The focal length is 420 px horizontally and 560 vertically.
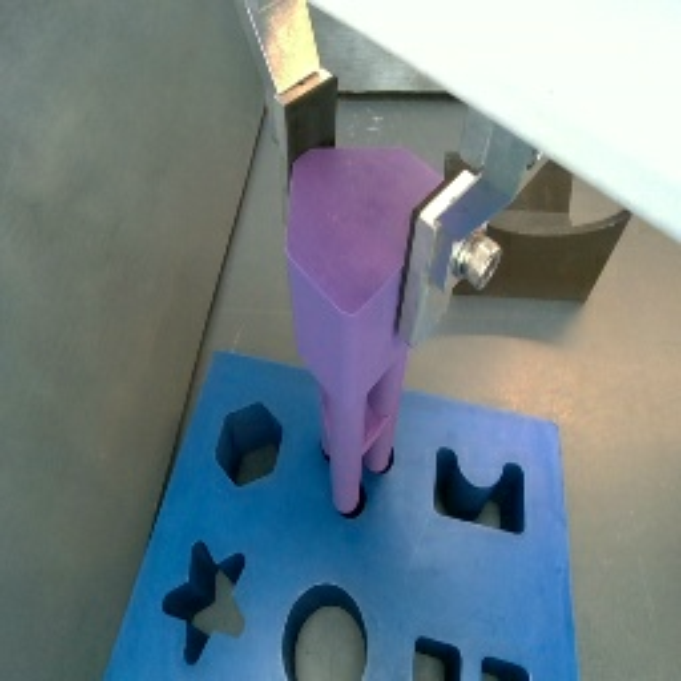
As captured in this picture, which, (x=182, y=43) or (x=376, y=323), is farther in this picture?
(x=182, y=43)

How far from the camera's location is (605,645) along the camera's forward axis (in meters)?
0.248

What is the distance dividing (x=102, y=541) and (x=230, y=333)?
0.503 feet

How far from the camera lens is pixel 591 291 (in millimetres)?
364

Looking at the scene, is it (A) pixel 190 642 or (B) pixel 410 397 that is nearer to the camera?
(A) pixel 190 642

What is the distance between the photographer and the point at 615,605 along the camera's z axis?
25.7 centimetres

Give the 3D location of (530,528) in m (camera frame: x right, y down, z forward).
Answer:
(0.111, 0.077, 0.231)

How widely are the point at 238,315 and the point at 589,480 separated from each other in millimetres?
291

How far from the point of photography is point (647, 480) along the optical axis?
11.42 inches

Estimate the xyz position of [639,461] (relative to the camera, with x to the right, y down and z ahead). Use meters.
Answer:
(0.221, 0.064, 0.296)

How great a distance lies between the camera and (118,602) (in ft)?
0.845

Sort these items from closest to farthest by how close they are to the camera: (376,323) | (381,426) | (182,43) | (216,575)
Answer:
(376,323) < (381,426) < (216,575) < (182,43)

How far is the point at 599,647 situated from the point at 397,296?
0.226m

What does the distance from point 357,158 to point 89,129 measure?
0.266 meters

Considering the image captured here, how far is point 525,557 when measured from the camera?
8.84 inches

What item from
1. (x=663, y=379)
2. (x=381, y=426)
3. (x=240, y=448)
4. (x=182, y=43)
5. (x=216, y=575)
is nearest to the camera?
(x=381, y=426)

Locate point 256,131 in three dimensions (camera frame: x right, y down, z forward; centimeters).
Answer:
(-8.6, -18.1, 47.4)

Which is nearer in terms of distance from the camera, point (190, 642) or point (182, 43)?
point (190, 642)

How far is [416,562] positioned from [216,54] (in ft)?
1.424

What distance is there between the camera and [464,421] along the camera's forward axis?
0.858 feet

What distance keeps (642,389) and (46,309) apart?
0.432 meters

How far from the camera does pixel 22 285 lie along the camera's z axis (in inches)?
10.29

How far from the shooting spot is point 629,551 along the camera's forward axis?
10.64 inches
